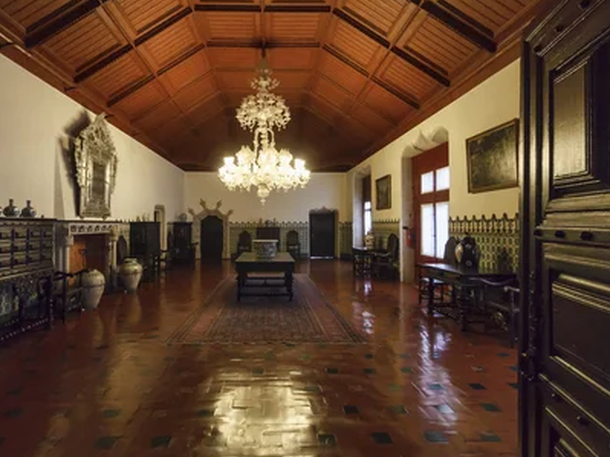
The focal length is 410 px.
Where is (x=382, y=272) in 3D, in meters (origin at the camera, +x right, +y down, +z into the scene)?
(1.82, 1.04, 9.91)

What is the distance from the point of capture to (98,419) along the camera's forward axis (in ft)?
9.03

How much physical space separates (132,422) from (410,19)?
602cm

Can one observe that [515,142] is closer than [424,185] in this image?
Yes

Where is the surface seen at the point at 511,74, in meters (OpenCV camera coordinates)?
(2.60, -1.97, 5.29)

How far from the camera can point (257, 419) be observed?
9.22 feet

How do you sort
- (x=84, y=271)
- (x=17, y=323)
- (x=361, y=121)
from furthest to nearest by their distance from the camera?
(x=361, y=121)
(x=84, y=271)
(x=17, y=323)

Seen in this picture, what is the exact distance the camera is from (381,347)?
4474mm

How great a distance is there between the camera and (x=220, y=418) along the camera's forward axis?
282 cm

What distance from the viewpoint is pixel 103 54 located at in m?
6.25

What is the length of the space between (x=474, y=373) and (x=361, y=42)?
19.3 ft

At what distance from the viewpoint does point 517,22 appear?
16.1 ft

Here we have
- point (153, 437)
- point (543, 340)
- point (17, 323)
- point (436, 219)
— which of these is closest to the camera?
point (543, 340)

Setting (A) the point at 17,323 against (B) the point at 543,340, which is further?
(A) the point at 17,323

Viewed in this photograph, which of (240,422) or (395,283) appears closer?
(240,422)

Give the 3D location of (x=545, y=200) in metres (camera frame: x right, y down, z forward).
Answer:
(0.78, -0.09, 1.38)

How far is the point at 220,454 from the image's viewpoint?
7.86ft

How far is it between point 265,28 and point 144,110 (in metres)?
3.40

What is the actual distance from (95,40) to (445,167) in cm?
654

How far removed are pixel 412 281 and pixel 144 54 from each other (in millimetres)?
7183

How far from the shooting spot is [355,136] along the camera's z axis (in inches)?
475

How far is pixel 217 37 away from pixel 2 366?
6.52 metres

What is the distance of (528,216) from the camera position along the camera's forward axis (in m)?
1.49
